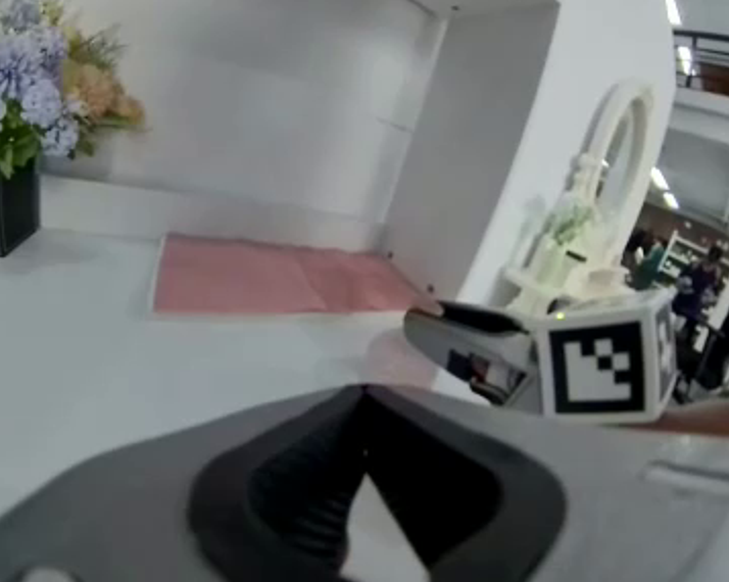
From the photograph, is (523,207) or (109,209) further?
(523,207)

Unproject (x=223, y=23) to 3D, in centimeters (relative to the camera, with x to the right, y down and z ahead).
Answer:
(-23.8, -44.5, 36.7)

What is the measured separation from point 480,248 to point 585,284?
1.149m

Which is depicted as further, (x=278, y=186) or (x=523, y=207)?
(x=523, y=207)

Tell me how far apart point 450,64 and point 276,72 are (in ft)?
1.331

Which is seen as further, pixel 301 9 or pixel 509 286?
pixel 509 286

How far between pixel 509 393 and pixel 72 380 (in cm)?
38.7

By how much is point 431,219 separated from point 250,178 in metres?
0.410

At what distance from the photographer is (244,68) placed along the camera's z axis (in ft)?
1.411

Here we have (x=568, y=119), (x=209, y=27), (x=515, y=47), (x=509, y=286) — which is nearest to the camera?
(x=209, y=27)

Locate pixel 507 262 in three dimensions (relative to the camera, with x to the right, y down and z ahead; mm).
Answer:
(573, -102, 1179)

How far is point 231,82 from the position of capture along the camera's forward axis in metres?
0.434

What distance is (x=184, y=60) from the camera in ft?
1.226

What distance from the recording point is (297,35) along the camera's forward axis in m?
0.437

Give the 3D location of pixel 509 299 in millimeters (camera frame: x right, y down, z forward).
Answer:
(664, 51, 1362)

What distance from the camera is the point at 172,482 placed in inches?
2.25

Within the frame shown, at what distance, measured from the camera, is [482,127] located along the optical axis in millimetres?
560

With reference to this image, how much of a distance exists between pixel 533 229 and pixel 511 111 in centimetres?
79.0

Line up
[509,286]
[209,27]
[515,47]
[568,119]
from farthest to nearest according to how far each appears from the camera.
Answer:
[509,286] → [568,119] → [515,47] → [209,27]

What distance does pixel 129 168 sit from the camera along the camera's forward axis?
0.423m

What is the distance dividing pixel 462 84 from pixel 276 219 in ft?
1.675

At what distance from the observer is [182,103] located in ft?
1.352

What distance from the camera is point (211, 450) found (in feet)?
0.234
